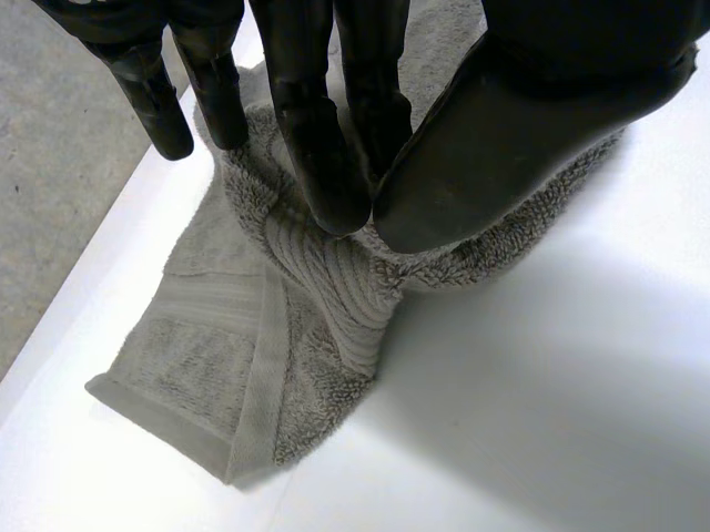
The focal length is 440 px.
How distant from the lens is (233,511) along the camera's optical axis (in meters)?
0.24

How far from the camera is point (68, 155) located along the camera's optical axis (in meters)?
0.57

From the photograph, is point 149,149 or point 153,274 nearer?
point 153,274

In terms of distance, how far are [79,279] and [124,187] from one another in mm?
146

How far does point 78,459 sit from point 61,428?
0.06m

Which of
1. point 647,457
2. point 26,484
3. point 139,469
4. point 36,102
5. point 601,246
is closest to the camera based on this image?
point 647,457

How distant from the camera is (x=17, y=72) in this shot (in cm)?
52.0

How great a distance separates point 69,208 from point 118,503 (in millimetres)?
432

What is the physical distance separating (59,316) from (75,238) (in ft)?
0.39

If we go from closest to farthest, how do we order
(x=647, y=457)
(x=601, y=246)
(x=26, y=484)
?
(x=647, y=457) < (x=601, y=246) < (x=26, y=484)

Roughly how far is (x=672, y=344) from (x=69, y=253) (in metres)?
0.66

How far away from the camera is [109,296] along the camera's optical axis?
1.495ft

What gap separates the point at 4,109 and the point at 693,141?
2.203 feet

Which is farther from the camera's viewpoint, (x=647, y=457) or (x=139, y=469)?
(x=139, y=469)

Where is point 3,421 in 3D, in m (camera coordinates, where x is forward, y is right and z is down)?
(0.473, -0.385, 0.167)

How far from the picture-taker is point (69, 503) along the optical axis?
0.33m

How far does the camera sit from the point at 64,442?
1.214ft

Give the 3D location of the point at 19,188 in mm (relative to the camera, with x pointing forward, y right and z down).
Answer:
(537, -419, -101)

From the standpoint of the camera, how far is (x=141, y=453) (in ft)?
0.99

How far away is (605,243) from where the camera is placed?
7.73 inches

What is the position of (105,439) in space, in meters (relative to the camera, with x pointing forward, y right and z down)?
(0.337, -0.195, 0.133)

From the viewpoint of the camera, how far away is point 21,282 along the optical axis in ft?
1.81

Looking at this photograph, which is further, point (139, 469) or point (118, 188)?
point (118, 188)
